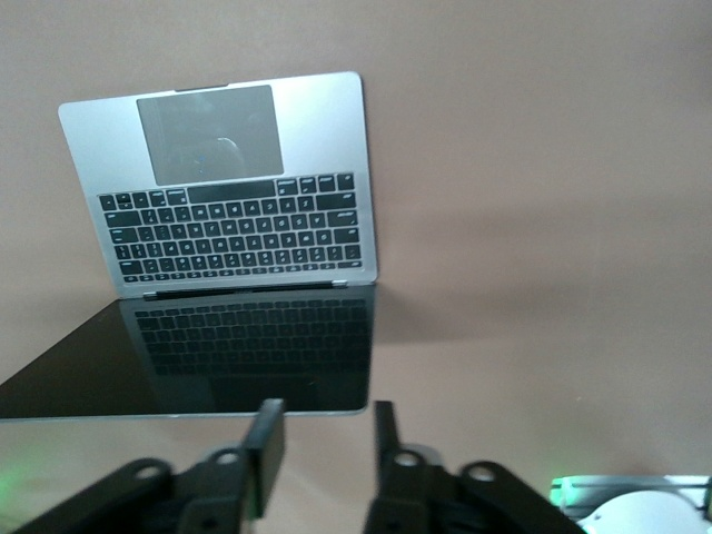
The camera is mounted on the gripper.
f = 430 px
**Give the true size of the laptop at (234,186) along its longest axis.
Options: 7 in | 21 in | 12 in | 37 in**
12 in

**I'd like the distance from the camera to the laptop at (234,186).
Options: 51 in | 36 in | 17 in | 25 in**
17 in

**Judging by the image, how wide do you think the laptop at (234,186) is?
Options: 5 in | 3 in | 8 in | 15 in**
8 in

